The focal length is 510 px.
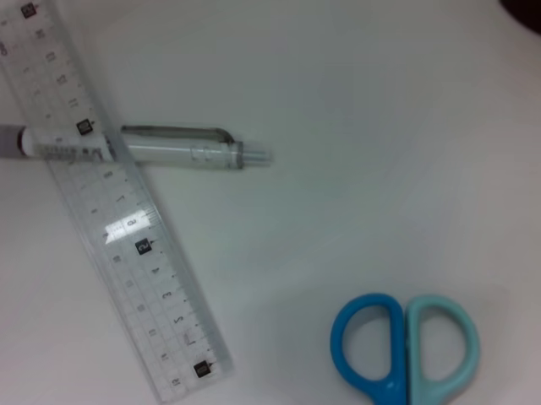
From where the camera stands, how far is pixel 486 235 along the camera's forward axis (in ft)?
0.64

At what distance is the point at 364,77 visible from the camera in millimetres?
205

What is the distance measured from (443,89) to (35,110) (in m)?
0.16

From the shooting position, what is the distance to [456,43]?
0.21 meters

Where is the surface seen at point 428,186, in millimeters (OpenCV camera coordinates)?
(58, -7, 197)

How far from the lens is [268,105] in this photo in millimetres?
204

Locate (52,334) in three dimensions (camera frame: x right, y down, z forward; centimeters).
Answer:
(-8.2, 4.8, 19.1)

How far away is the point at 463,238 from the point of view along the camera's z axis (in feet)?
0.64

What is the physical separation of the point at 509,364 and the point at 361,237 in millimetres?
69

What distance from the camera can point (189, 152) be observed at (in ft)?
0.64

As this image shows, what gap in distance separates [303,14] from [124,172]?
0.10 m

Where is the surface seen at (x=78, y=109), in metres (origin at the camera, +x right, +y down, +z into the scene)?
(-0.075, -0.036, 0.197)

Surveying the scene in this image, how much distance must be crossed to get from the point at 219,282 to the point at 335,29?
0.11 metres

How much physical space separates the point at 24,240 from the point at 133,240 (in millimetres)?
42

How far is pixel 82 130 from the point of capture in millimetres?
195

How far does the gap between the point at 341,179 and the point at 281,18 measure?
71 millimetres

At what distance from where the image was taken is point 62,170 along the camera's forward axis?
198 millimetres

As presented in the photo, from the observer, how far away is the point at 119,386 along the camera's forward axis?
0.614ft
